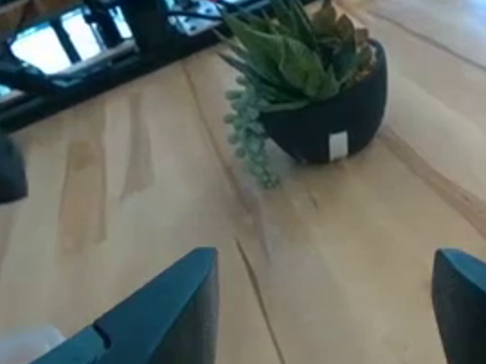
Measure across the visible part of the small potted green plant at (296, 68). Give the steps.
Physical size ~ 10.7 cm
Edges: (272, 7), (332, 159)
Apparent size = sqrt((332 - 272)**2 + (159 - 7)**2) = 163 px
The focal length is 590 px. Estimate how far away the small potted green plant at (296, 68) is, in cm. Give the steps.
Distance = focal length * physical size / apparent size = 590 * 10.7 / 163 = 38.7 cm
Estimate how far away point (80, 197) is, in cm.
50.1
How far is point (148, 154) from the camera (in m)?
0.52
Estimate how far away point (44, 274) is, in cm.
41.7
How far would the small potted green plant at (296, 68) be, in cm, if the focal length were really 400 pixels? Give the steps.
Distance = focal length * physical size / apparent size = 400 * 10.7 / 163 = 26.3 cm
